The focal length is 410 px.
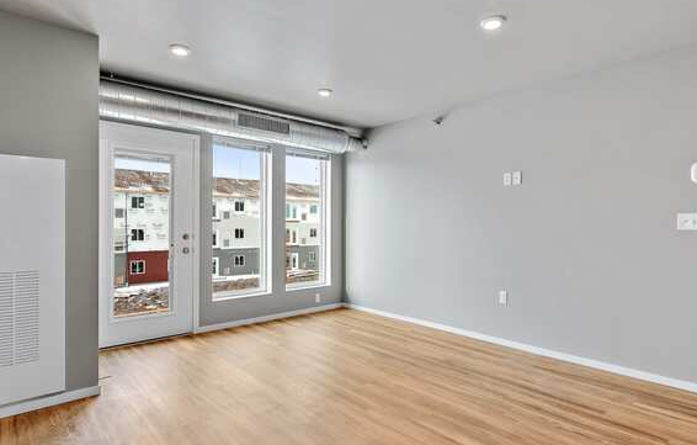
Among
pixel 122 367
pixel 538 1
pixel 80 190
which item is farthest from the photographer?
pixel 122 367

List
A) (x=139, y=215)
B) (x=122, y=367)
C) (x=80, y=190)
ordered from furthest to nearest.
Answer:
(x=139, y=215)
(x=122, y=367)
(x=80, y=190)

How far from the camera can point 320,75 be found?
383cm

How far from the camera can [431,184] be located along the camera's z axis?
16.5 ft

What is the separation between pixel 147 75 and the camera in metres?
3.86

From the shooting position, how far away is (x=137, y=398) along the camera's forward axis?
2965 millimetres

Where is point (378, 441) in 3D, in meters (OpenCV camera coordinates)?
(0.18, 1.27, 2.40)

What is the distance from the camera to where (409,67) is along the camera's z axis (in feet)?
11.8

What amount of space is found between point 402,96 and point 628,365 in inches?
129

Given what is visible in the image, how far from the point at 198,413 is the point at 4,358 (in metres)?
1.26

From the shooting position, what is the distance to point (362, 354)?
398cm

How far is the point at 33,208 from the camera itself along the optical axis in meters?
2.75

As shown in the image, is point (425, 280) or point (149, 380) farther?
point (425, 280)

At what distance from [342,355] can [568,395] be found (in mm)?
1910

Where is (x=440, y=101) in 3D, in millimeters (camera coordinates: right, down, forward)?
(1035, -1361, 4594)

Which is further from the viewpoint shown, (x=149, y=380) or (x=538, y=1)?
(x=149, y=380)

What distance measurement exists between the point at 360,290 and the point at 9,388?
408 centimetres

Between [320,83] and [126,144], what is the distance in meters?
2.10

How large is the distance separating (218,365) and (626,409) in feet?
10.4

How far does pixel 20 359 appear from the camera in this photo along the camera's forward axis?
2683 millimetres

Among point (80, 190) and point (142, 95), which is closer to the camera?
point (80, 190)

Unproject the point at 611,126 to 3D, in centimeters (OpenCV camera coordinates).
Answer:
(228, -83, 352)

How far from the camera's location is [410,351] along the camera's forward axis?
407cm
